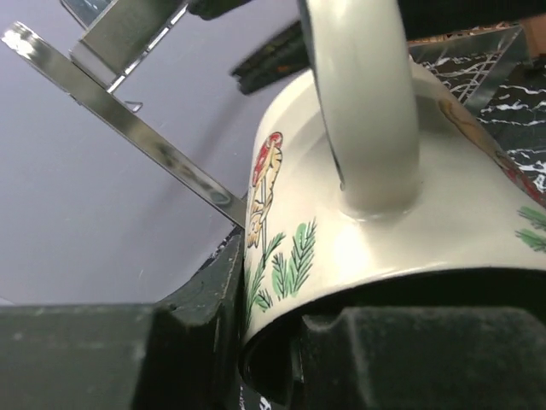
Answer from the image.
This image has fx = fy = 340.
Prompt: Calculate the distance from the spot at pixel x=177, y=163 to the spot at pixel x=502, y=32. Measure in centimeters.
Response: Roughly 47 centimeters in a straight line.

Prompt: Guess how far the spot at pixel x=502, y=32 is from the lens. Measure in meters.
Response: Its depth is about 0.44 meters.

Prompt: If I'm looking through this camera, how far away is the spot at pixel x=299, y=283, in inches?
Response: Roughly 3 inches.

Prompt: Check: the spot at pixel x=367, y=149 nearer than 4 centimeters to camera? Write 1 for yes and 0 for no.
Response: 0

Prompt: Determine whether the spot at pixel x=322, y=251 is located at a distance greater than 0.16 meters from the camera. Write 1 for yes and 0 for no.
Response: 0

